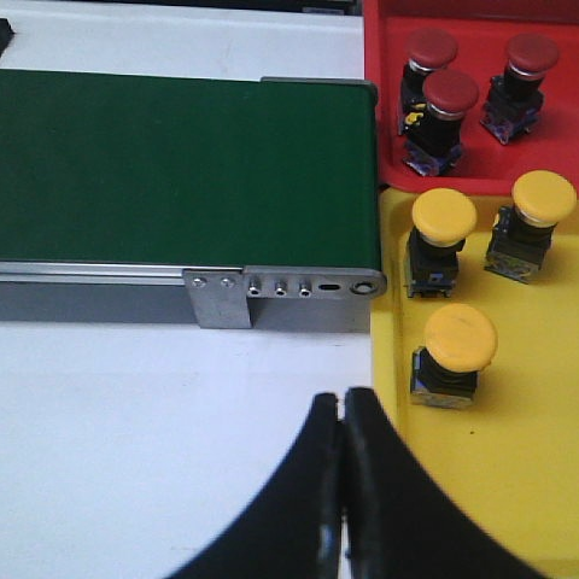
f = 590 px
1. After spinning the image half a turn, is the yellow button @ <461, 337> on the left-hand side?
yes
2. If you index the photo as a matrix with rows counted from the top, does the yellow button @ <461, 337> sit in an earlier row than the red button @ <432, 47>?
no
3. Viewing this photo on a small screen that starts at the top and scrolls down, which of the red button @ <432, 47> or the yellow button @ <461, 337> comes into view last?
the yellow button
